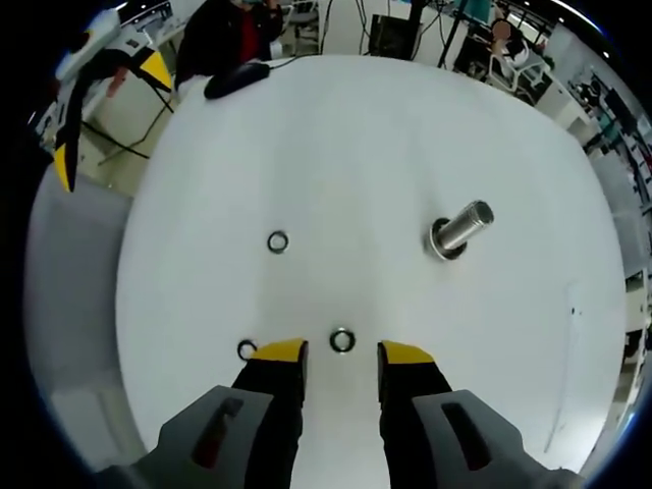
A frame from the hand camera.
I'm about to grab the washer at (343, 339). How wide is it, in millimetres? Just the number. 19
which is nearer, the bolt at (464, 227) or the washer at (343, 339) bolt
